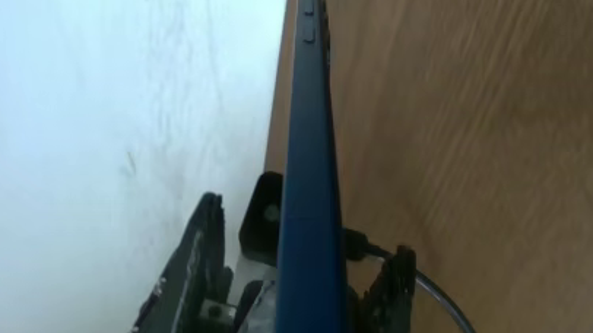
pixel (x=193, y=59) or pixel (x=301, y=151) nearer to camera
Answer: pixel (x=301, y=151)
Need depth of pixel (x=78, y=51) from the camera. Give it in centimeters.
Answer: 39.0
Which is nearer to the camera, would you say: pixel (x=530, y=2) or pixel (x=435, y=257)?
Answer: pixel (x=530, y=2)
Guess how far pixel (x=541, y=117) is from the lens. Give it in centimeters.
Answer: 30.5
Is pixel (x=529, y=142) less than 20 cm out from the lens?
Answer: No
